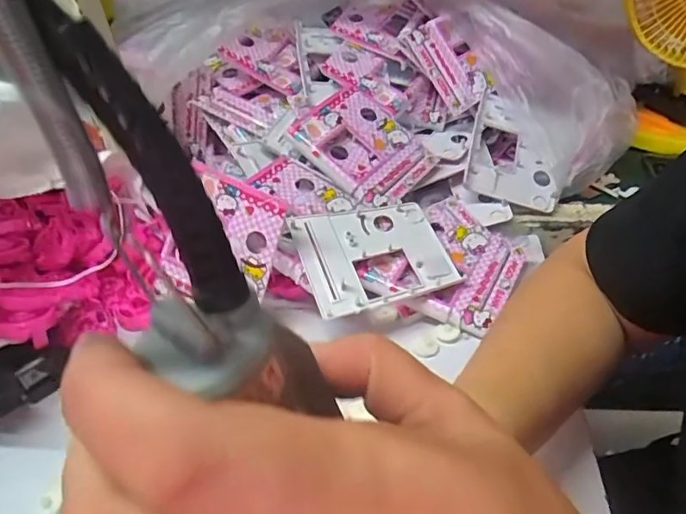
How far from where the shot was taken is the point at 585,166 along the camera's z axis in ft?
1.919

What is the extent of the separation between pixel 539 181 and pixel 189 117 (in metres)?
0.443

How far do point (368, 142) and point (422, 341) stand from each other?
239mm

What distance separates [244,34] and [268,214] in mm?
315

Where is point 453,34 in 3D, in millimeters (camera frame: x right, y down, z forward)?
(142, -286, 641)

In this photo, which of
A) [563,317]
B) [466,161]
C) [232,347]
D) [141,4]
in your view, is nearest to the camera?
[232,347]

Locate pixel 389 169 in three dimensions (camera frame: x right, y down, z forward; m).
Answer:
(0.053, -0.098, 0.564)

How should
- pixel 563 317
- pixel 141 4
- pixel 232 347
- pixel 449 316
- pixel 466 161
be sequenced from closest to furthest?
pixel 232 347, pixel 563 317, pixel 449 316, pixel 466 161, pixel 141 4

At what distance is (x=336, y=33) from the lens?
645mm

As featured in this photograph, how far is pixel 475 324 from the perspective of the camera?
1.495ft

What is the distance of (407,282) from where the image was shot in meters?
0.503

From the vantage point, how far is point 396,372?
142mm

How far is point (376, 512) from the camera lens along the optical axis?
9.6cm

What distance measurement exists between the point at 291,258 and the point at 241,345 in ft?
1.216

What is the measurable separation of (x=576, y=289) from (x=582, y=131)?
1.099 ft

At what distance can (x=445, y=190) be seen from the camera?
59.9cm

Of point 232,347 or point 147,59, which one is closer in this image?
point 232,347

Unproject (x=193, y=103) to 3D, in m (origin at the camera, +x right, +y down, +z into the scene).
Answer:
(-0.177, -0.184, 0.615)

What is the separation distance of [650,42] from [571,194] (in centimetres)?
22.3

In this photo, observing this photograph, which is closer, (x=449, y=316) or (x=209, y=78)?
(x=449, y=316)

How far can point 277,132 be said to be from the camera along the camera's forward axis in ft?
1.888

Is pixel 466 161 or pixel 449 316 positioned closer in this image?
pixel 449 316

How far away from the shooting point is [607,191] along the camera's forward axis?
0.611 m
